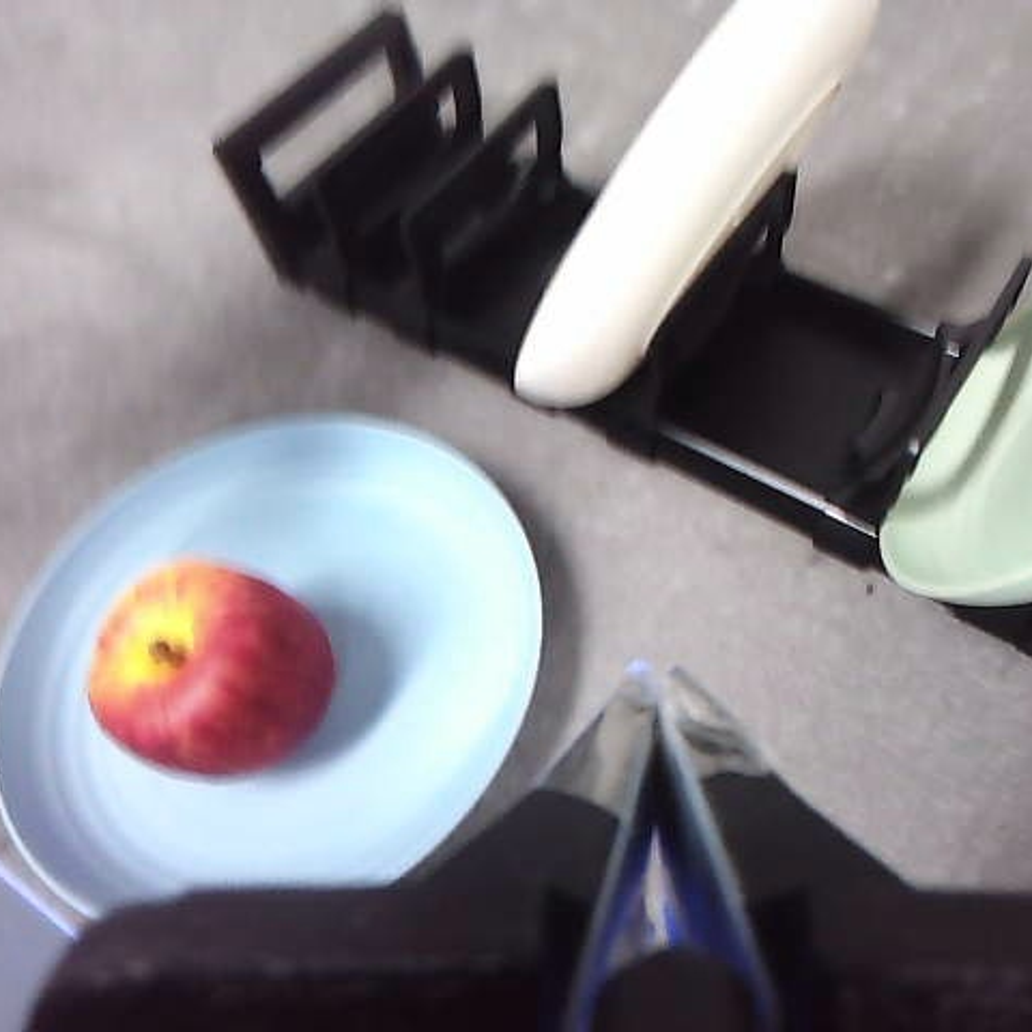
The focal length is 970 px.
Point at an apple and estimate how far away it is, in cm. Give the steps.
Pixel: (213, 667)
Endpoints: (180, 769), (245, 575)
Span in the image = √((245 - 180)² + (769 - 575)²) = 205 px
Physical span ≈ 6.3 cm
Distance from the camera = focal length · physical span / span in the image = 970 · 6.3 / 205 = 29.8 cm
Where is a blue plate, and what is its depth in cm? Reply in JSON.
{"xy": [370, 521], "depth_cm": 40.1}
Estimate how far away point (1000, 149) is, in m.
0.506
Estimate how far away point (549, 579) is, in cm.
39.0
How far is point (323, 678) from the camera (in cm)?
34.4
